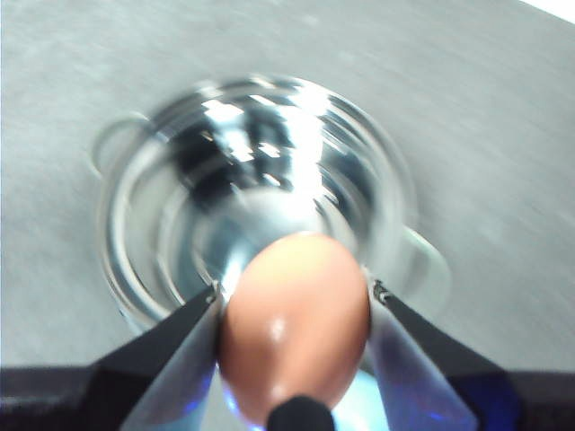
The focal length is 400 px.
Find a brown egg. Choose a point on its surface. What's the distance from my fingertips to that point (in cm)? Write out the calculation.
Where the fingertips would meet: at (294, 292), depth ≈ 13.4 cm
Brown egg: at (294, 331), depth ≈ 10.3 cm
Forward = object depth - fingertip depth = 10.3 - 13.4 = -3.1 cm
Right of the fingertips ≈ 0.0 cm
Down from the fingertips ≈ 0.4 cm
Total distance = sqrt(forward^2 + right^2 + down^2) = sqrt((-3.1)^2 + 0.0^2 + 0.4^2) = 3.1 cm
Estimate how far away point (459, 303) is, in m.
0.406
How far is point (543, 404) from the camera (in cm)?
5.4
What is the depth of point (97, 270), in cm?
42.2
